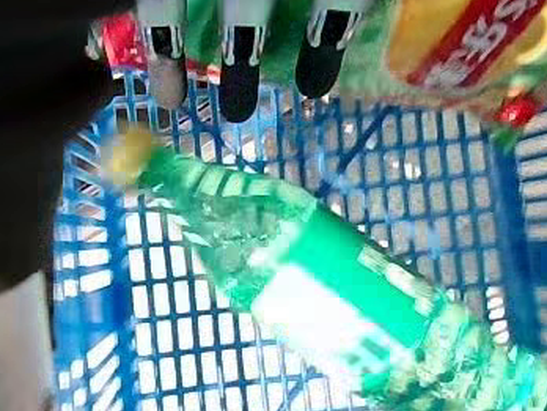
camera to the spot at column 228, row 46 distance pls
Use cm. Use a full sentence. The range from the camera to the spot at column 228, row 46 is 15.7 cm.
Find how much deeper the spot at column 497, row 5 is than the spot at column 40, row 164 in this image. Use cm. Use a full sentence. The distance from the camera to the spot at column 497, row 5 exceeds that to the spot at column 40, row 164 by 12.2 cm.
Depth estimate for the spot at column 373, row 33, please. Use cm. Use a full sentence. From the lens, the spot at column 373, row 33 is about 19.1 cm away.
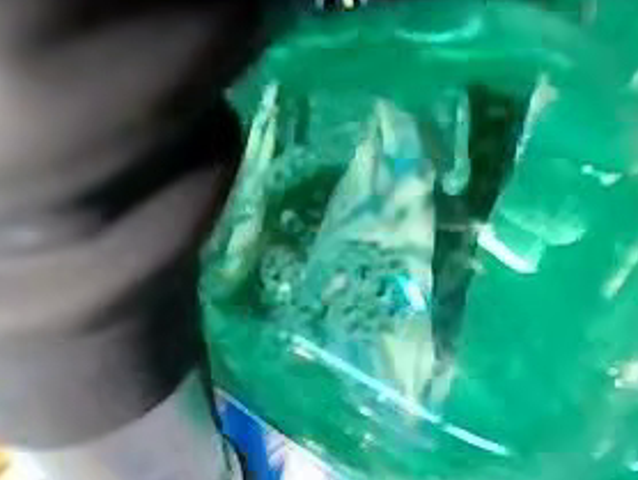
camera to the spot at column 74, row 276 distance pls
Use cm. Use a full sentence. The range from the camera to the spot at column 74, row 276 is 6.4 cm.
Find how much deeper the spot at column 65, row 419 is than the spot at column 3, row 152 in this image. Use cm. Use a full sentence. The distance from the camera to the spot at column 65, row 419 exceeds that to the spot at column 3, row 152 by 2.2 cm.
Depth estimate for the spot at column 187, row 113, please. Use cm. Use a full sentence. From the lens, the spot at column 187, row 113 is about 6.3 cm away.
